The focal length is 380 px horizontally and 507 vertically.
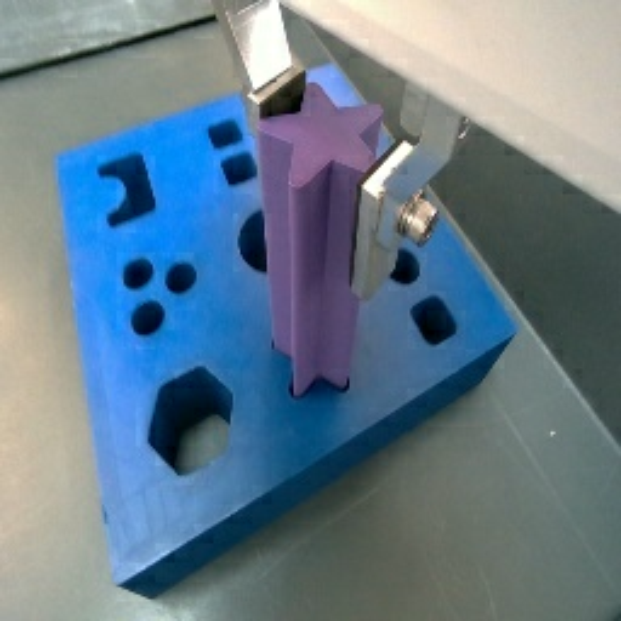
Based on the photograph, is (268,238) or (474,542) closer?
(268,238)

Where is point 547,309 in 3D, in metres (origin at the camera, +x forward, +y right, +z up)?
(0.267, 0.173, 0.001)

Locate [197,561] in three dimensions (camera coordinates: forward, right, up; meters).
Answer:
(0.194, -0.054, -0.097)

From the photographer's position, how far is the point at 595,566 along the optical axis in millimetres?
212

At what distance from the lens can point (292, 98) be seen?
13.5cm

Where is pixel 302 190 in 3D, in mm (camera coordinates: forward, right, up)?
(115, 0, 27)

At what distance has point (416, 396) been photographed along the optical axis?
201mm

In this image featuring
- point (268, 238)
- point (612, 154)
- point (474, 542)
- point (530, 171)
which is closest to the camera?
point (612, 154)

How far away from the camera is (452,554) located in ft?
0.69

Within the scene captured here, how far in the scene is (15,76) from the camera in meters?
0.39

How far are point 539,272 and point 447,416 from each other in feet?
0.35

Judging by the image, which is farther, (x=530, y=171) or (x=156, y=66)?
(x=156, y=66)

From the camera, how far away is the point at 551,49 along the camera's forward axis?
0.07m

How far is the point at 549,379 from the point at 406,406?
0.422 ft

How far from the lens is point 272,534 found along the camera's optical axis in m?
0.21

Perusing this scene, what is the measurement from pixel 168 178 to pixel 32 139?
0.620 feet

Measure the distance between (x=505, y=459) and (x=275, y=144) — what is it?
207mm

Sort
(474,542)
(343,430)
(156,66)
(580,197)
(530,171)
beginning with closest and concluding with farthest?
(343,430) → (474,542) → (580,197) → (530,171) → (156,66)

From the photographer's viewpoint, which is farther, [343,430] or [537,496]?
[537,496]

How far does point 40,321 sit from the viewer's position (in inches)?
10.60

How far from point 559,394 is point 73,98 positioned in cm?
47.4

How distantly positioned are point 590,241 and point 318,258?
202mm

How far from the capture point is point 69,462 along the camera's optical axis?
228 millimetres
